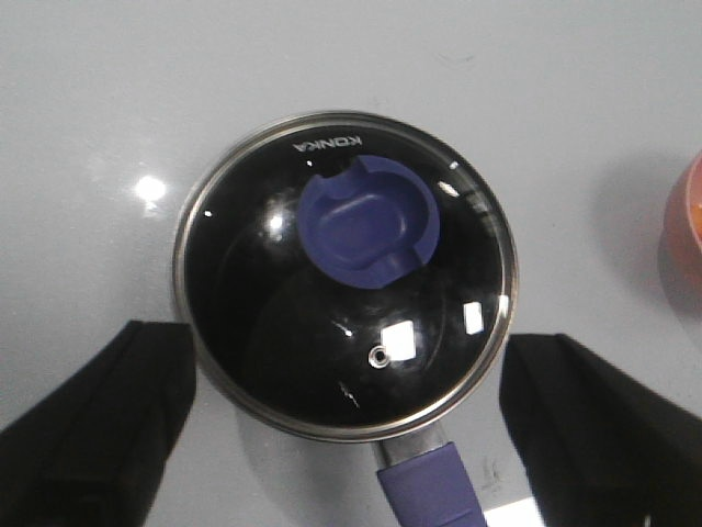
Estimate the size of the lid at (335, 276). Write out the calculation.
Real span ≈ 16.8 cm
Opposite edges: (174, 276), (514, 276)
Span in pixels = 514 − 174 = 340 px
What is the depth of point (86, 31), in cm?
40.3
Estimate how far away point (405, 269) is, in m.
0.22
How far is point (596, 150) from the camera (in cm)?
42.2
